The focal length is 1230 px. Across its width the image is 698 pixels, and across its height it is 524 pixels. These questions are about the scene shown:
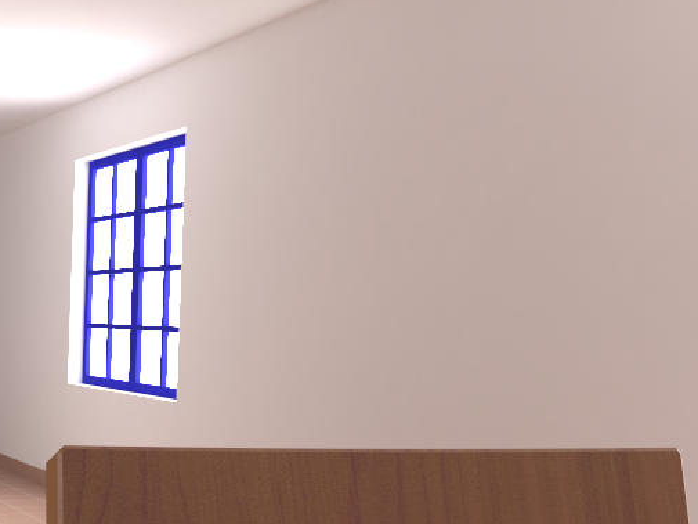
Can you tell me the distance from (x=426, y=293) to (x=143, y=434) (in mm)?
2732

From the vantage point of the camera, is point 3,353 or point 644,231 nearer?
point 644,231

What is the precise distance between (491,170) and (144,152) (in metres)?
3.36

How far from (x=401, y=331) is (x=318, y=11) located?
59.6 inches

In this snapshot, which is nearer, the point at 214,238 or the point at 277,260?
the point at 277,260

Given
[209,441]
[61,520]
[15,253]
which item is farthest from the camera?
[15,253]

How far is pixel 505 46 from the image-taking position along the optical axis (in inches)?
165

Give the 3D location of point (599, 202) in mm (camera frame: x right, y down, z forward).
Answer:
(750, -175, 3756)

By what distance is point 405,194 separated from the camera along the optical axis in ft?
15.2

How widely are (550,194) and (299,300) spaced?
5.32 ft

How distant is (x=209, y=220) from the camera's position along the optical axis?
608cm

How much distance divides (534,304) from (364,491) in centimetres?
343

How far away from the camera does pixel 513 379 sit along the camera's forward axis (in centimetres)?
403

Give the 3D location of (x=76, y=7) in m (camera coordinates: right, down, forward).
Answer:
(-1.20, -1.12, 5.45)

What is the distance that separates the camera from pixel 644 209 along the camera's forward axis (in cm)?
360

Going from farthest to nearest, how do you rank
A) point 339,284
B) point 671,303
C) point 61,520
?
point 339,284 → point 671,303 → point 61,520

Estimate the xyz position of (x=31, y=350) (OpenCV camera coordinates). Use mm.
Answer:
(-2223, 616, 8449)

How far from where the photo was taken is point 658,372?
350 centimetres

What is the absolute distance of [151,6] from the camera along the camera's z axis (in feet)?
17.7

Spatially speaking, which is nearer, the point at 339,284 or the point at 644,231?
the point at 644,231

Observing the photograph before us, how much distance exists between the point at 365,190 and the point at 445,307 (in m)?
0.72

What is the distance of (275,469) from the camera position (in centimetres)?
58

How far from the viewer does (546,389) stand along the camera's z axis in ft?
12.8
